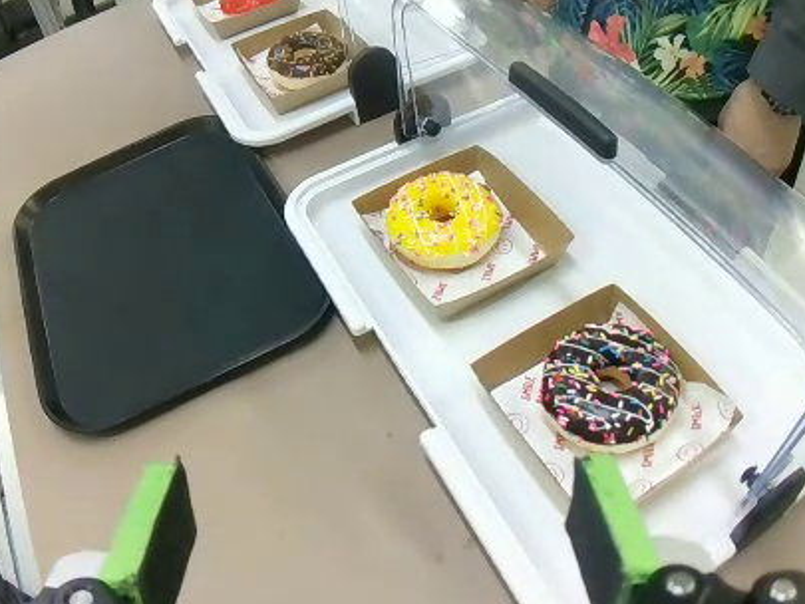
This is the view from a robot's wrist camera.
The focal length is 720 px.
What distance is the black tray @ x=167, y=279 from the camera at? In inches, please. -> ~24.7 in
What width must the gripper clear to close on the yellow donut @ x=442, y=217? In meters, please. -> ~0.093 m
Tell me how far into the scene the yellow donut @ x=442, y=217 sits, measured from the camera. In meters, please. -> ~0.582 m
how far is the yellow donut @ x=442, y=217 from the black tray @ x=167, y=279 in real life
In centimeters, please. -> ~24.8 cm
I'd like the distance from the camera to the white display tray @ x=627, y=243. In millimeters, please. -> ~557 mm
